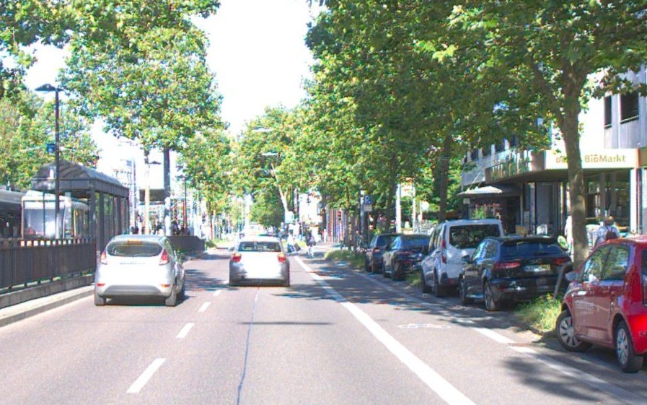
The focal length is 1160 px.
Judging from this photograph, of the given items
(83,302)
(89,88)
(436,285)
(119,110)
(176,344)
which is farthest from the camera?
(89,88)

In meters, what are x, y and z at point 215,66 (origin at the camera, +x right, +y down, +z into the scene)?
(-5.57, -6.65, 59.81)

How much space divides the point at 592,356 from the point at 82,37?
37.3 feet

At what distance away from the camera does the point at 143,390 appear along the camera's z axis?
36.4 ft

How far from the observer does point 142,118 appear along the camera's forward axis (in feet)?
179

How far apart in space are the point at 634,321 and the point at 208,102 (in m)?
44.8

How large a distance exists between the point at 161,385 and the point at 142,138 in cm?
4422

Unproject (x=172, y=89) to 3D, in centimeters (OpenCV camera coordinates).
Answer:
(-710, -500, 5443)

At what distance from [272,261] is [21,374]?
20689mm

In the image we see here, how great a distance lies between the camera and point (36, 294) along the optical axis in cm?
2375

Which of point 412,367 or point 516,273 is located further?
point 516,273

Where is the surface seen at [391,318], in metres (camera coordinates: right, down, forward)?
(1.17, 1.92, 20.17)

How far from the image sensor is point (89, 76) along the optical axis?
56299mm

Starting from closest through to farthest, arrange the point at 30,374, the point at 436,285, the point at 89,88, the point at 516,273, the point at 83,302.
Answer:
the point at 30,374, the point at 516,273, the point at 83,302, the point at 436,285, the point at 89,88

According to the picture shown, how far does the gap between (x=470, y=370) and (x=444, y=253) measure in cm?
1556

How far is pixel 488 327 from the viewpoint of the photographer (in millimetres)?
18527

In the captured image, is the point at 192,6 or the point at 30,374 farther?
the point at 192,6

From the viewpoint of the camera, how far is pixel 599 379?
12.3m

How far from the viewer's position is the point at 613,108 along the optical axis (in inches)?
2129

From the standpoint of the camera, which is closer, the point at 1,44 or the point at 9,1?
the point at 9,1

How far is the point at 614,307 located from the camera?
13.7m

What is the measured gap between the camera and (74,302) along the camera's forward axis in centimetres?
2388

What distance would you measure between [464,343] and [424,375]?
368cm
